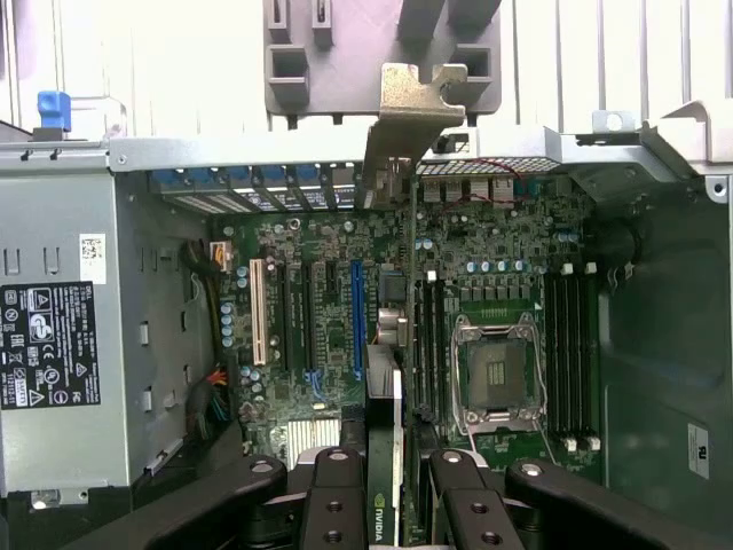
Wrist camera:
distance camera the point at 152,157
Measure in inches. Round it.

I'd estimate 9in.

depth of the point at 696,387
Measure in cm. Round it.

Its depth is about 28cm.

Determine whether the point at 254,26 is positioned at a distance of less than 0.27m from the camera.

no

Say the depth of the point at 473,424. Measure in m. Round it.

Around 0.38m.

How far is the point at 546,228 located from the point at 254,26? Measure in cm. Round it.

Somewhere around 31cm.

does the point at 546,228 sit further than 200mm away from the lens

yes

